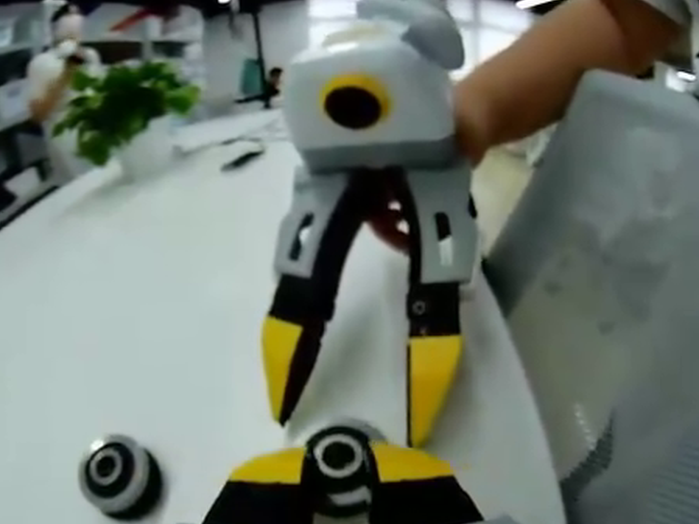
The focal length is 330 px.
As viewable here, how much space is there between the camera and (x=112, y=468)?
3.84 inches

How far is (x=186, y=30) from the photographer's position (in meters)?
3.069

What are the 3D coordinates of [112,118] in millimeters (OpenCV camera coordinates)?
(-482, -315, 514)

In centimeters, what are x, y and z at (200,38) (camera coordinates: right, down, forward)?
(-196.2, -313.6, 343.7)

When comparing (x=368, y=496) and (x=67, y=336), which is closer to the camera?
(x=368, y=496)

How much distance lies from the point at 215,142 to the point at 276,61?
465.3 centimetres

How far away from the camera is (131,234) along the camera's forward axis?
36.1 centimetres

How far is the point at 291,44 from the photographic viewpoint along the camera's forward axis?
14.214 ft

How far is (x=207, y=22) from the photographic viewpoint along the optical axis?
3920 millimetres

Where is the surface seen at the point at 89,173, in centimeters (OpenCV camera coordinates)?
(-98.3, -37.2, 95.2)

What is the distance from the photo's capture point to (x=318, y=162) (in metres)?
0.159

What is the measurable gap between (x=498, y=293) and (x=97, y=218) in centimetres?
59.6

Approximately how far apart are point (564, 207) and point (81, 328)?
0.389 meters

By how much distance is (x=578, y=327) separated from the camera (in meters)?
0.169

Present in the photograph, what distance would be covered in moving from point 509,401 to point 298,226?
5.66 inches

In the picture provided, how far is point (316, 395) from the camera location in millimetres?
161

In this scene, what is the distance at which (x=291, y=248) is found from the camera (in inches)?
6.34

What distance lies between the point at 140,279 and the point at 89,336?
0.262 feet

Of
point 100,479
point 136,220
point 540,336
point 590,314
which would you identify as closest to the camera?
point 100,479

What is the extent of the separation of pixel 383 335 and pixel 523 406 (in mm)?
94

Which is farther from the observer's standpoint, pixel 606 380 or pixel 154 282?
pixel 154 282

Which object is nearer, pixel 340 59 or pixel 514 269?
pixel 340 59

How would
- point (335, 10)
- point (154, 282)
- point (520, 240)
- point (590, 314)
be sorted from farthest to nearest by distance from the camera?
point (335, 10)
point (154, 282)
point (520, 240)
point (590, 314)
